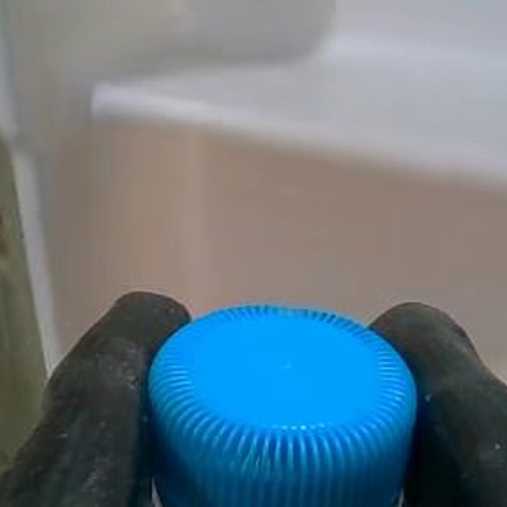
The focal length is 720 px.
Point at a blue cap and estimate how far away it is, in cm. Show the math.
Position in the image: (283, 407)
Edges: (156, 424), (408, 450)
Size in pixels = √((408 - 156)² + (450 - 424)²) = 253 px
True size ≈ 2.6 cm
Distance = focal length × true size / size in pixels = 720 × 2.6 / 253 = 7.4 cm
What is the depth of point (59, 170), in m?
0.232
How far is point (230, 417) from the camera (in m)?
0.071
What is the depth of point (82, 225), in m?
0.248
